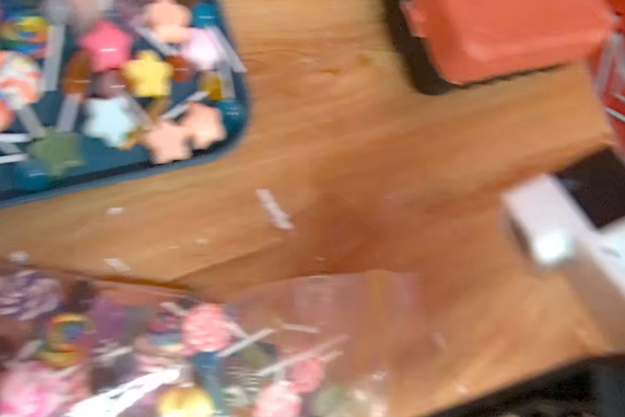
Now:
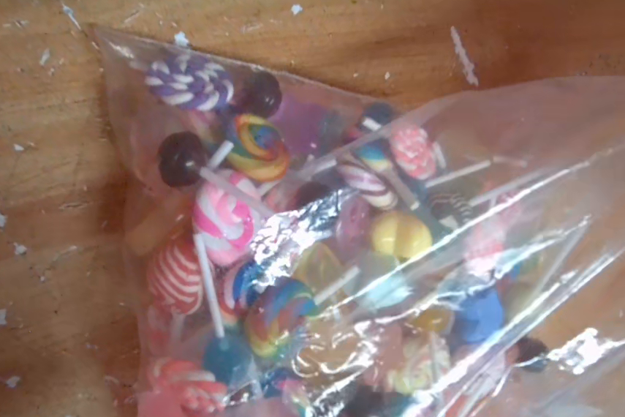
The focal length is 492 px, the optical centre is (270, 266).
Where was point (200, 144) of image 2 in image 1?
[9, 344]
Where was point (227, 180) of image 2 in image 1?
[31, 368]
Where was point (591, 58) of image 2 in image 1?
[406, 180]
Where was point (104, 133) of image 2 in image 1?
out of view
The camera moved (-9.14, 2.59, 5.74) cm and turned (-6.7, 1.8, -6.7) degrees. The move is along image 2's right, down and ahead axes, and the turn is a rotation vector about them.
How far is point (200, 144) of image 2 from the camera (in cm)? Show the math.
Match in image 1: (9, 344)
Lens distortion: small, but non-square pixels can throw off triangulation
Estimated depth ≈ 13.5 cm
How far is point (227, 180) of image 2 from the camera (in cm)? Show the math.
Match in image 1: (31, 368)
Lens distortion: small, but non-square pixels can throw off triangulation
Estimated depth ≈ 12.9 cm
